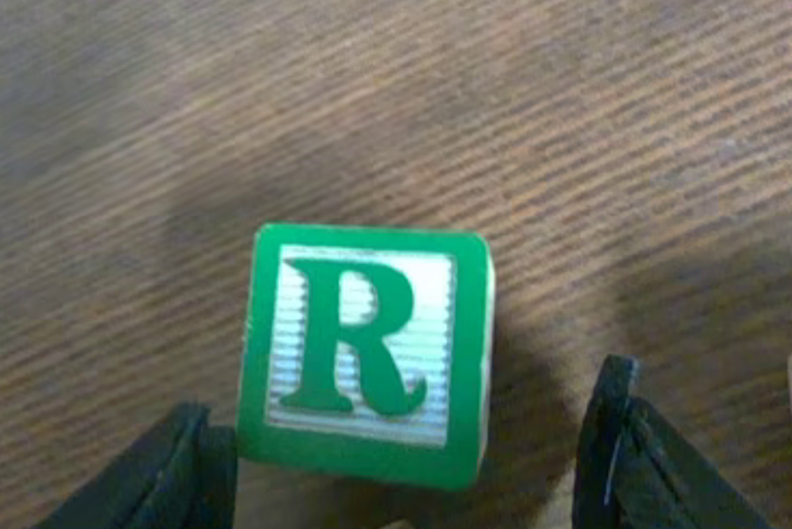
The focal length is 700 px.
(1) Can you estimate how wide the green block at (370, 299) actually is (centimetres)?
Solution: 3.2 centimetres
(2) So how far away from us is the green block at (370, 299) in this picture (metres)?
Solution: 0.092 metres
